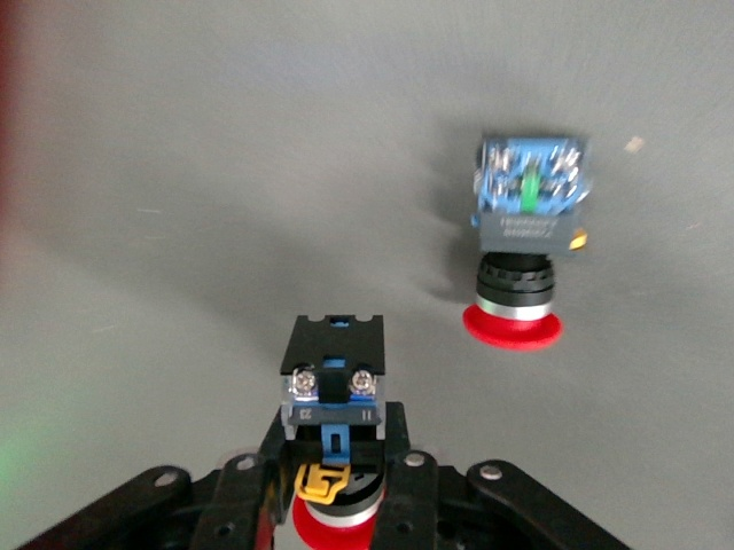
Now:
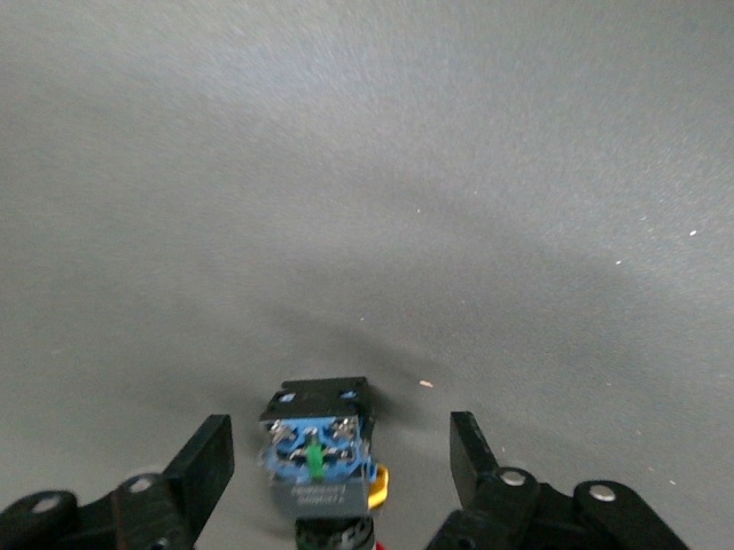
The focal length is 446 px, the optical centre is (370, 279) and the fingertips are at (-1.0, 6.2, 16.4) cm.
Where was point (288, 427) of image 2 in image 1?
[510, 154]
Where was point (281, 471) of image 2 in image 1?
[493, 200]
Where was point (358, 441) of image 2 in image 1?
[578, 178]
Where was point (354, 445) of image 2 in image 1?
[574, 181]
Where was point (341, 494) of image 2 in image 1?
[550, 228]
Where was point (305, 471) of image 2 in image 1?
[517, 203]
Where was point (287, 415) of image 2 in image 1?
[515, 136]
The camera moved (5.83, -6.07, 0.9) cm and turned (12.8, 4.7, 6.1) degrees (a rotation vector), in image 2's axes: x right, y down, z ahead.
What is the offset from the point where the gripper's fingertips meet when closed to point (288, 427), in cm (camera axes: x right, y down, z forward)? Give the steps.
Same point in image 1: (510, 154)
Lens distortion: small
With the camera's turn undone = (510, 154) rotated by (-12.8, -4.7, -6.1) degrees = (458, 247)
Parallax in y = 247 - 427 = -180 px
Pixels from centre = 247 - 279 = -32 px
Depth = (focal length · move down - pixels from centre · move ahead) / parallax = (446 · (-6.07) - (-32) · 0.9) / (-180) = (-2707.22 - (-28.8)) / (-180) = -2678.42 / (-180) = 14.9 cm
Right of the camera = (x - centre x) · depth / focal length = (288 - 370) · 14.9 / 446 = -2.7 cm
Down from the camera = (y - centre y) · depth / focal length = (427 - 279) · 14.9 / 446 = 4.9 cm
From the fingertips = (right, down, depth) - fingertips = (-2.7, 4.9, 14.9) - (-1.0, 6.2, 16.4) = (-1.7, -1.3, -1.5) cm
Between the fingers? maybe
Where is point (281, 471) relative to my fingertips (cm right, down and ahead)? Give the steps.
Same point in image 1: (493, 200)
Lens distortion: small
With the camera's turn undone = (493, 200) rotated by (-12.8, -4.7, -6.1) degrees = (449, 291)
Parallax in y = 291 - 471 = -180 px
Pixels from centre = 291 - 279 = 12 px
Depth = (focal length · move down - pixels from centre · move ahead) / parallax = (446 · (-6.07) - 12 · 0.9) / (-180) = (-2707.22 - 10.8) / (-180) = -2718.02 / (-180) = 15.1 cm
Right of the camera = (x - centre x) · depth / focal length = (281 - 370) · 15.1 / 446 = -3.0 cm
Down from the camera = (y - centre y) · depth / focal length = (471 - 279) · 15.1 / 446 = 6.5 cm
From the fingertips = (right, down, depth) - fingertips = (-3.0, 6.5, 15.1) - (-1.0, 6.2, 16.4) = (-2.0, 0.3, -1.3) cm
Between the fingers? maybe
